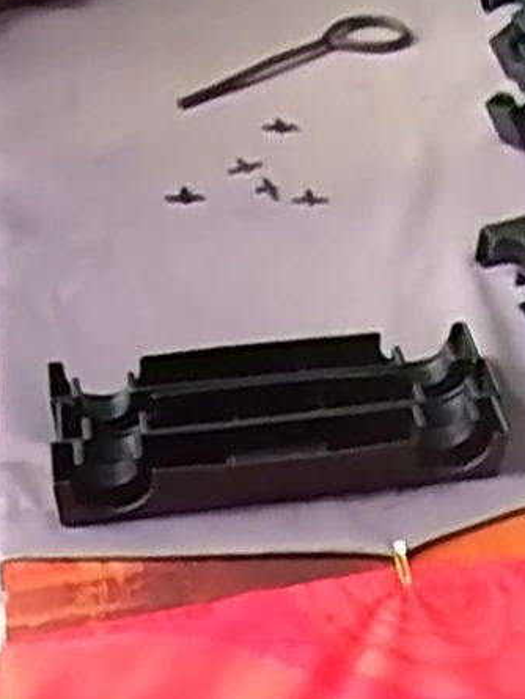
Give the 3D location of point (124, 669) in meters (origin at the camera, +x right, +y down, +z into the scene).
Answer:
(-0.054, 0.125, 0.428)

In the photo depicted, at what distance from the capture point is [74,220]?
0.63 m

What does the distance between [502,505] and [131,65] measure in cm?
39.8

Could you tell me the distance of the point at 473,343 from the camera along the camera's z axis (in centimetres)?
52.3

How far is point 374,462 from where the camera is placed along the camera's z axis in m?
0.49

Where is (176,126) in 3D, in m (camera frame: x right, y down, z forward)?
(-0.052, -0.134, 0.698)

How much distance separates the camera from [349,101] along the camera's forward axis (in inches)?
28.69

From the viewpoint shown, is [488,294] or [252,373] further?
[488,294]

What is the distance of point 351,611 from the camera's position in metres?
0.45

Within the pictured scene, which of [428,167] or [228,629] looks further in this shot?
[428,167]

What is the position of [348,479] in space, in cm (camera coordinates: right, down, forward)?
(3.8, 5.7, 49.0)

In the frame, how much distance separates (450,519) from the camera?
0.48m

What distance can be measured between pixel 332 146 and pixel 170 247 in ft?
0.43

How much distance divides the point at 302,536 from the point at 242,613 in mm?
47

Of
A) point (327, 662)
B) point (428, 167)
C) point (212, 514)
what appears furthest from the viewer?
point (428, 167)

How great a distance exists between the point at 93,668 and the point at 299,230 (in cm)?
29.9

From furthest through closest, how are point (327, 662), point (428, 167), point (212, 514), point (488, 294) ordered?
point (428, 167) > point (488, 294) > point (212, 514) > point (327, 662)

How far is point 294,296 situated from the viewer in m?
0.60

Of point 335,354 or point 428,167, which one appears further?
point 428,167

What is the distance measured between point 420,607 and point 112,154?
345mm

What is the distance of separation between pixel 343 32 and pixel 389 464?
1.263 ft

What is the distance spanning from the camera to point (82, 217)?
2.073ft

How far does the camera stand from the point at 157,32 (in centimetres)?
75.3
